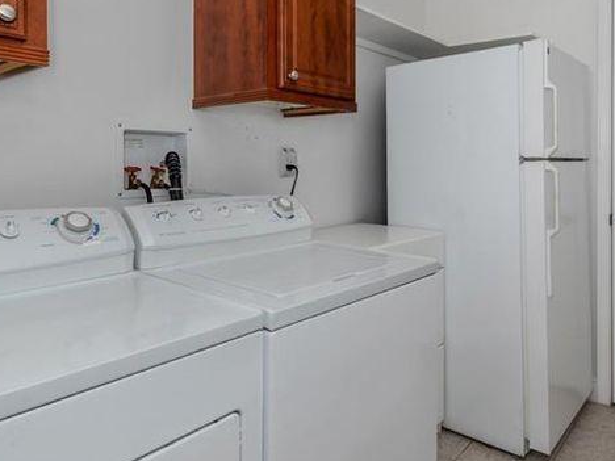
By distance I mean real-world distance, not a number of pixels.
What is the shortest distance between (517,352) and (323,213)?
1.09 metres

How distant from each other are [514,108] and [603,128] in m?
0.82

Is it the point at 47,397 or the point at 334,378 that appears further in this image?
the point at 334,378

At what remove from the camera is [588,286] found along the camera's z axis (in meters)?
2.59

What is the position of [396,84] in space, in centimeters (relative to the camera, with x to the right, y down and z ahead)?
(45, -74, 245)

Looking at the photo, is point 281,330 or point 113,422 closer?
point 113,422

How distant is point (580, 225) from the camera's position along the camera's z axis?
244 cm

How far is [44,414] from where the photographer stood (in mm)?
749

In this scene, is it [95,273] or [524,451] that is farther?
[524,451]

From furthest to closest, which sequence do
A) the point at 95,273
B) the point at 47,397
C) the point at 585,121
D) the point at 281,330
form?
1. the point at 585,121
2. the point at 95,273
3. the point at 281,330
4. the point at 47,397

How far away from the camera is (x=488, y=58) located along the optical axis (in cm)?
209

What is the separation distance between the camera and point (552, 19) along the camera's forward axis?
2641 mm

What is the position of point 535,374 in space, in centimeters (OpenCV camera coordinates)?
(97, 60, 214)

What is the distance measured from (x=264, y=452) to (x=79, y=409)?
1.43 ft

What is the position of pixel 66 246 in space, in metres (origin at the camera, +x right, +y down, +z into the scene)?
(-0.60, 0.03, 1.28)

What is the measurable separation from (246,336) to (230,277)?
340mm

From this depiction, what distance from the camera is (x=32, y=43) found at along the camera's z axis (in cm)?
117

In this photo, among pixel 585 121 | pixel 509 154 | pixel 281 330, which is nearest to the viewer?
pixel 281 330

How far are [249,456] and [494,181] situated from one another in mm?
1582

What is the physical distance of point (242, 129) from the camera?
82.5 inches

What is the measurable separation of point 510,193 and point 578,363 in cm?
101

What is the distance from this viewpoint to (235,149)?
2079 mm

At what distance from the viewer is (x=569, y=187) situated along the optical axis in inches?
90.0
